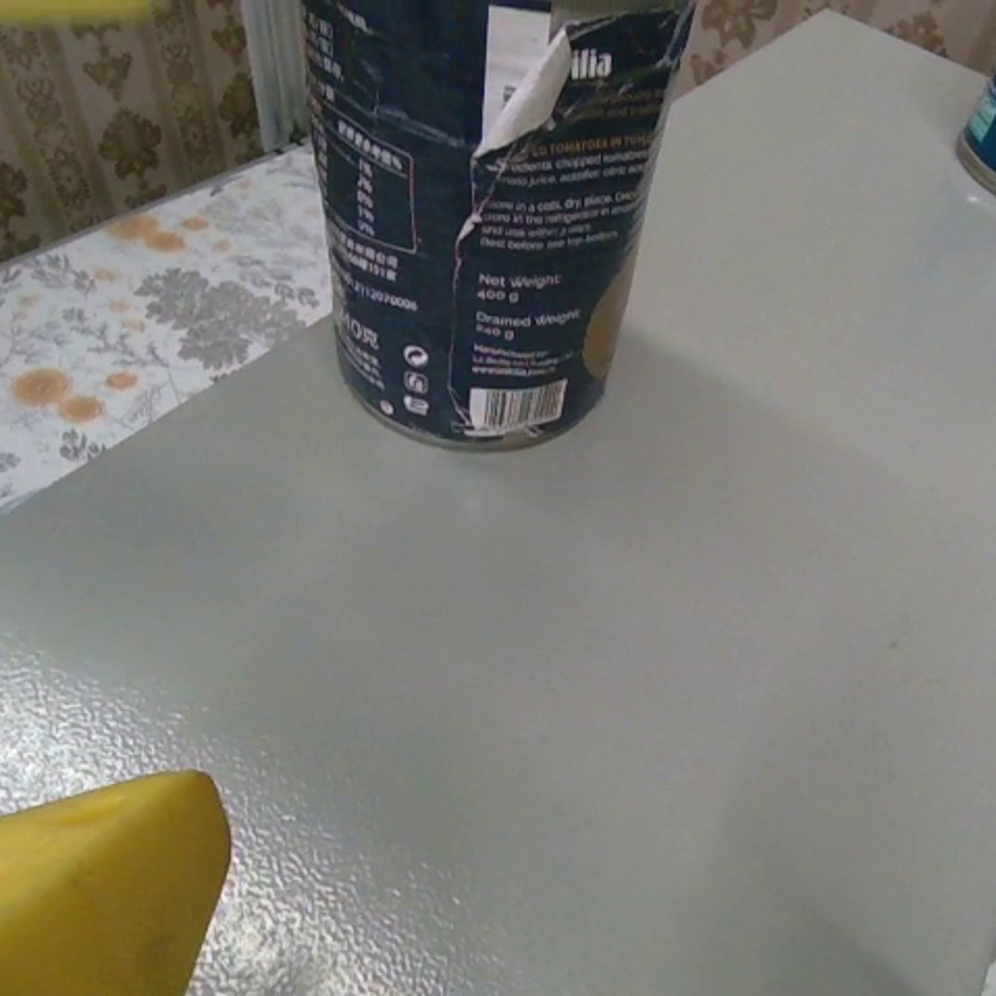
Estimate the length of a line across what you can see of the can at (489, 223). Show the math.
True size ≈ 6.5 cm
Opposite edges: (327, 223), (641, 223)
Apparent size = 641 - 327 = 314 px
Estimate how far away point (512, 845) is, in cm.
14.4
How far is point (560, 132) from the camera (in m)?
0.14
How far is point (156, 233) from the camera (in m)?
0.76
